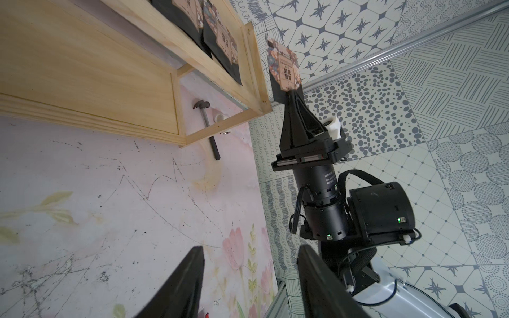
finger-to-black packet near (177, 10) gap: 0.195 metres
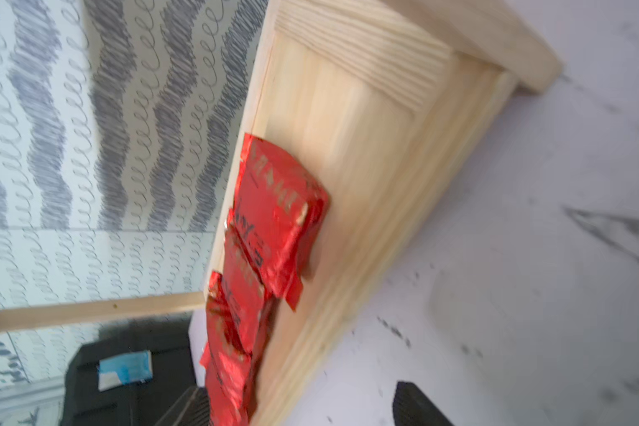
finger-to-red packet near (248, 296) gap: 0.085 metres
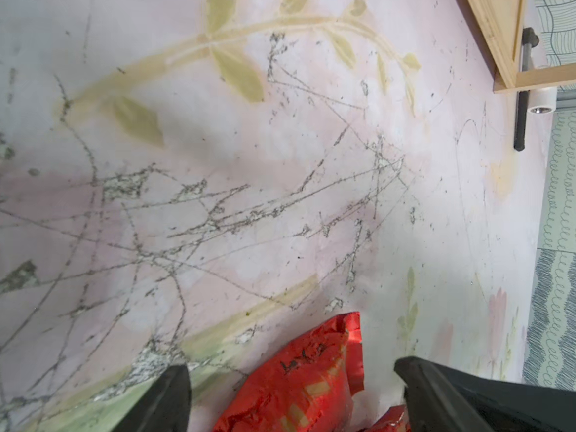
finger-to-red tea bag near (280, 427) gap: 0.053 metres
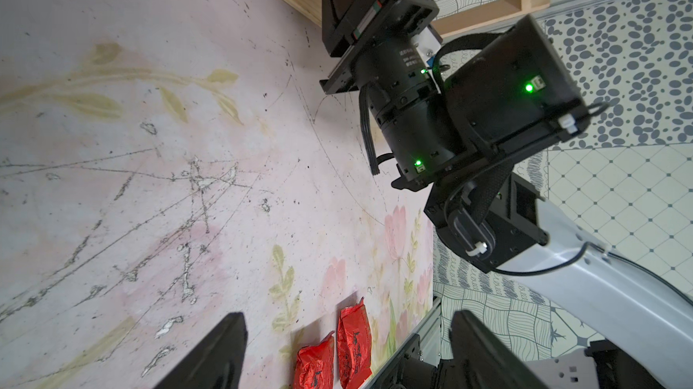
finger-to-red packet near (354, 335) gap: 0.290 metres
